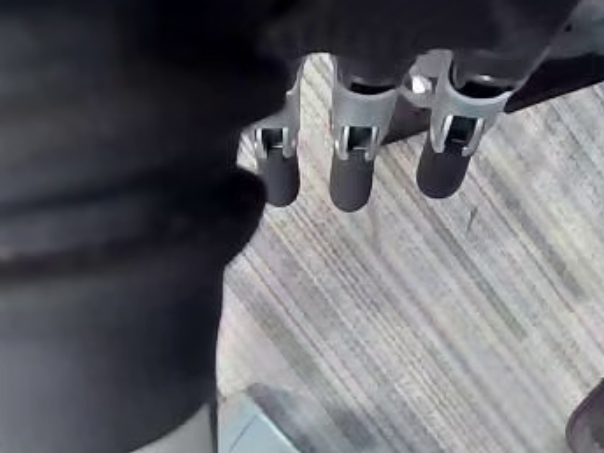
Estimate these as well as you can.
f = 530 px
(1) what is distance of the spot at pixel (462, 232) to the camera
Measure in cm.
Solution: 55.1 centimeters
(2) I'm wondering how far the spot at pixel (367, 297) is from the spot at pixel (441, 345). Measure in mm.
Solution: 96 millimeters
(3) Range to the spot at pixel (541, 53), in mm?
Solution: 102 millimeters
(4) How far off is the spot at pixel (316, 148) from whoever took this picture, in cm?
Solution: 56.9 centimeters
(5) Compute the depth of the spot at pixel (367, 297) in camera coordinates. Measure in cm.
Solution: 58.3 centimeters
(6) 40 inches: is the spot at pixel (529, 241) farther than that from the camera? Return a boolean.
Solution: False
